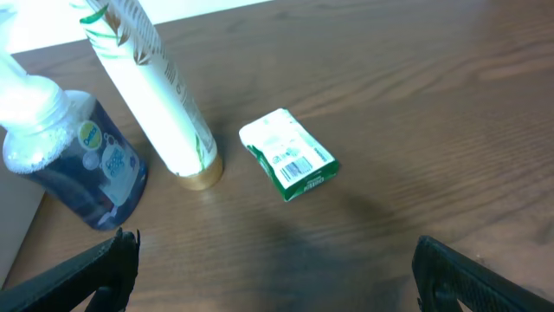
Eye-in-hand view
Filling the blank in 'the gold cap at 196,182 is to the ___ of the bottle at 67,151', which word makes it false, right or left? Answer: left
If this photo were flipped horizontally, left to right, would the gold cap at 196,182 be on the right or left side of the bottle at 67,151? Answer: left
